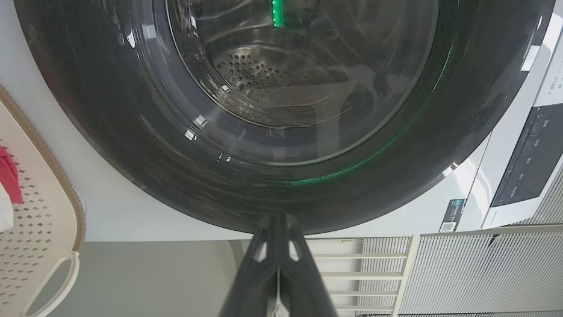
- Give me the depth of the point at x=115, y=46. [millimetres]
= 318
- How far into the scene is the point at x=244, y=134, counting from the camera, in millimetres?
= 407
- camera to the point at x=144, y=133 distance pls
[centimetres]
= 36.0
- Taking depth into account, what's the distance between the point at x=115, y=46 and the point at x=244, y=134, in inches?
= 7.1
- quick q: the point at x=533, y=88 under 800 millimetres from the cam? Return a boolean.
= true
